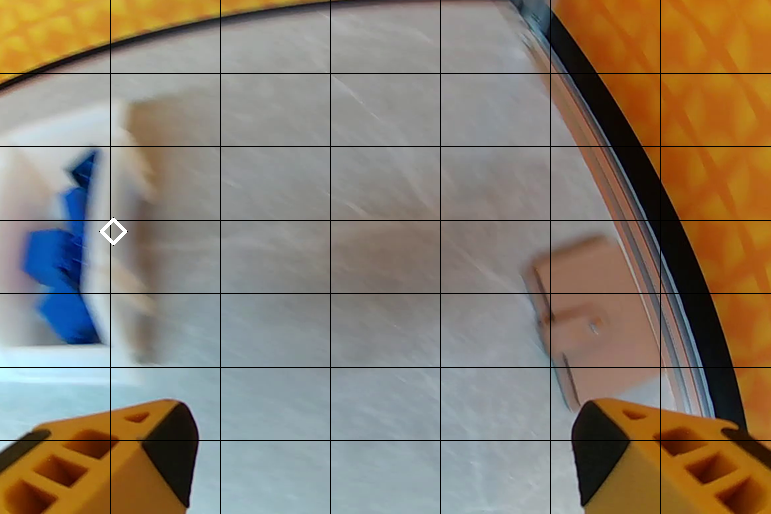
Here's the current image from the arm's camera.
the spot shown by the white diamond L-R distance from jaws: Left by 6 in.
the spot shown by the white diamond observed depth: 9 in.
